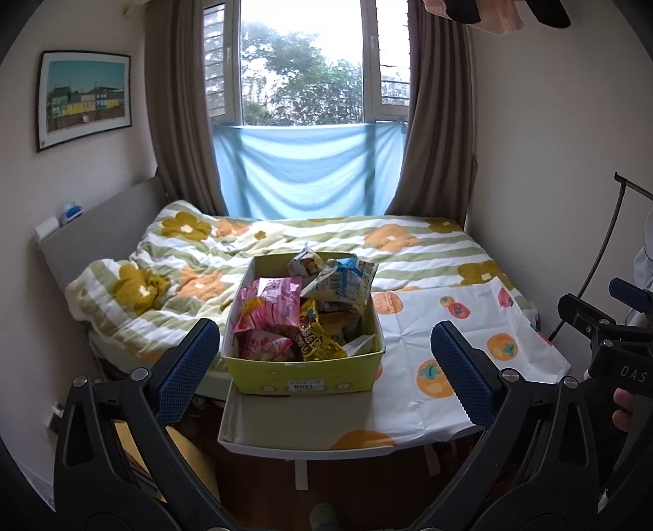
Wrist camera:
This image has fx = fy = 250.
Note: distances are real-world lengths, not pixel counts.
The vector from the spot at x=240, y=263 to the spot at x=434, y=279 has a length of 88 cm.
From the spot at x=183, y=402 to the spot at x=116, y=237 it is 136 cm.
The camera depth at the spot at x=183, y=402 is 7 cm.
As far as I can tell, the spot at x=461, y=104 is 124 cm from the camera.
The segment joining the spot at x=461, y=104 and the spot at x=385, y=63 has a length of 59 cm.
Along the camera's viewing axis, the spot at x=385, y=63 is 135 cm out.
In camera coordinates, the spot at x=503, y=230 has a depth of 113 cm.
